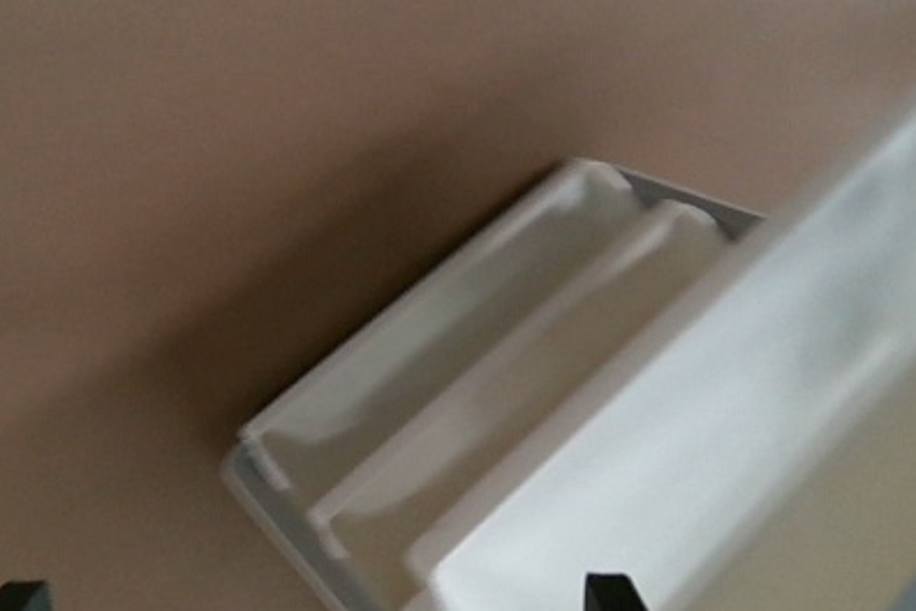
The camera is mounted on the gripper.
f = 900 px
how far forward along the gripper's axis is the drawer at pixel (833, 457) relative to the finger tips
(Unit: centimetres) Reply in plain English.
20.5 centimetres along the approach axis.
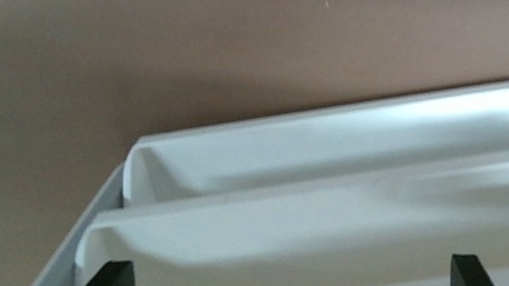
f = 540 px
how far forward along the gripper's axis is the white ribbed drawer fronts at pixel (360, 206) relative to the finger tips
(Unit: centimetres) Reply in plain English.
8.8 centimetres along the approach axis.
